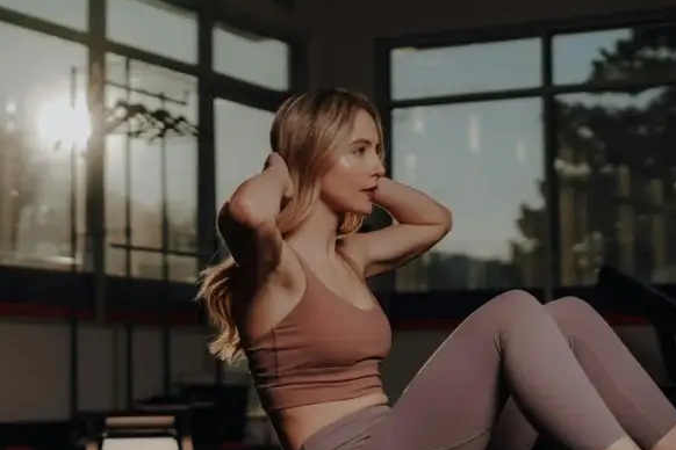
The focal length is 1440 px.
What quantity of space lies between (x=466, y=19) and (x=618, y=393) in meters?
7.43

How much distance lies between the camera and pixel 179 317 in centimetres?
836

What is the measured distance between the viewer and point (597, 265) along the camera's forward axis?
30.1 ft

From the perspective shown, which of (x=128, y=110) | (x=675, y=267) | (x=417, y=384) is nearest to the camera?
(x=417, y=384)

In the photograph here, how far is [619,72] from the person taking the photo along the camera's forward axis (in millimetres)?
9204

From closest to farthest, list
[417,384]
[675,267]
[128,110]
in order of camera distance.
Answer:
1. [417,384]
2. [128,110]
3. [675,267]

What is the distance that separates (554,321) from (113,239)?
226 inches

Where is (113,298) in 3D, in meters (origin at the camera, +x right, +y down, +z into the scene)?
(-1.21, 0.40, 7.75)

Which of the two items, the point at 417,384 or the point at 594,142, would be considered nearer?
the point at 417,384

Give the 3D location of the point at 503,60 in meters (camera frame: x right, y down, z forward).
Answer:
(1.10, -1.09, 9.59)

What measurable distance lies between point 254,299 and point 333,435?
0.86 ft

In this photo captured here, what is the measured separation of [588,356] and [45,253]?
5264 millimetres

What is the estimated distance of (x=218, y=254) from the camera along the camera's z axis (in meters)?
2.81

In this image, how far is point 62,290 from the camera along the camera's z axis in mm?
7375

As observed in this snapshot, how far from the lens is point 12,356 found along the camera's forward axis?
695cm

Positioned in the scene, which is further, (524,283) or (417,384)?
(524,283)

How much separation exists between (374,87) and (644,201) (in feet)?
6.57

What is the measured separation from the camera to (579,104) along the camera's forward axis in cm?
933

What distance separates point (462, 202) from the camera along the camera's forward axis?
9.54 metres

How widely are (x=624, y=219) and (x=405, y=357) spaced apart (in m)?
1.69

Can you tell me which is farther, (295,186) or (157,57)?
(157,57)

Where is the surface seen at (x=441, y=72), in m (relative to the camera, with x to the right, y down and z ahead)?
(0.70, -1.03, 9.76)

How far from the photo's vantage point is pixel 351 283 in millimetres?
2436
